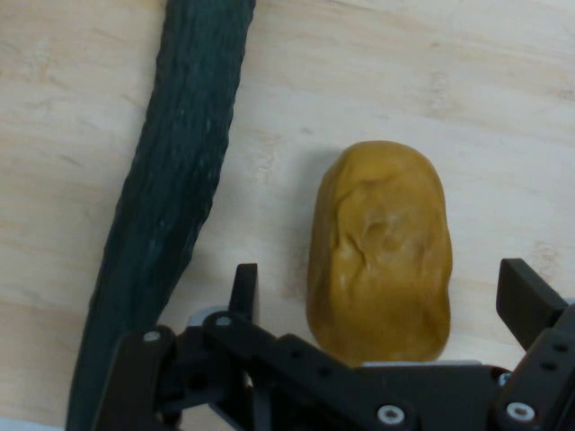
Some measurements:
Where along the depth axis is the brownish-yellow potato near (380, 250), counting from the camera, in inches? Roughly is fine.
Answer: 7 in
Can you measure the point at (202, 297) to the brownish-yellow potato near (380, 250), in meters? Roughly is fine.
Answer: 0.08 m
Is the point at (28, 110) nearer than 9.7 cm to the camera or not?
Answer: No
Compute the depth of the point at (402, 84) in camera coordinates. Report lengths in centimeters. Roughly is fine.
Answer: 25 cm
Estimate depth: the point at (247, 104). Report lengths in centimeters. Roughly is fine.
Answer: 24 cm
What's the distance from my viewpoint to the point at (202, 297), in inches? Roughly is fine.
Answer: 9 in
